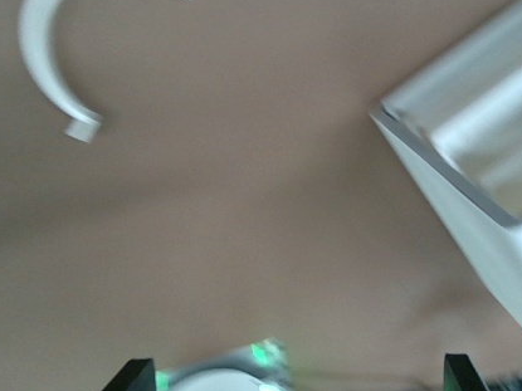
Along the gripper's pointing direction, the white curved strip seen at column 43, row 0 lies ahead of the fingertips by 27.9 cm.
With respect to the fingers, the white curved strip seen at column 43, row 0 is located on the left.
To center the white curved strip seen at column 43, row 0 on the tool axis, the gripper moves 24.5 cm left and 19.8 cm up.
